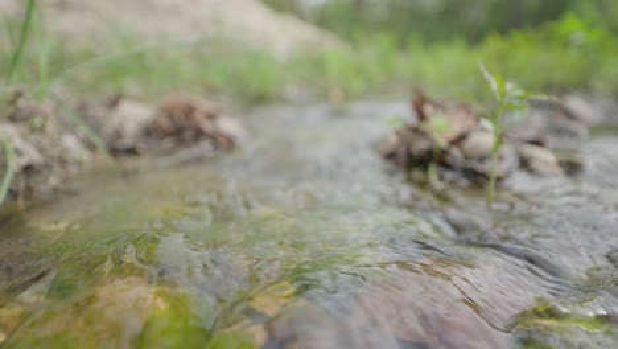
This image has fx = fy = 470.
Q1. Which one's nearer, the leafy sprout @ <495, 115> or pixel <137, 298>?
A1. In this photo, of the leafy sprout @ <495, 115> and pixel <137, 298>, the one closer to the camera is pixel <137, 298>.

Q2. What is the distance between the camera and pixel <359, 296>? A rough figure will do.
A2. Pixel <359, 296> has a depth from the camera of 279 millimeters.

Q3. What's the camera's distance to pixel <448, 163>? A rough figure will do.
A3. The image puts pixel <448, 163> at a depth of 561 millimeters.

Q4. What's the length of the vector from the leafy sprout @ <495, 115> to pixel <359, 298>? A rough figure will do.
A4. The segment joining the leafy sprout @ <495, 115> and pixel <359, 298> has a length of 257 millimeters.

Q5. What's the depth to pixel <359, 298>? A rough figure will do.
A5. The depth of pixel <359, 298> is 278 millimeters.

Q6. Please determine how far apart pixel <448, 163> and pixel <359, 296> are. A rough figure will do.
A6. Pixel <448, 163> and pixel <359, 296> sit about 324 millimeters from each other.

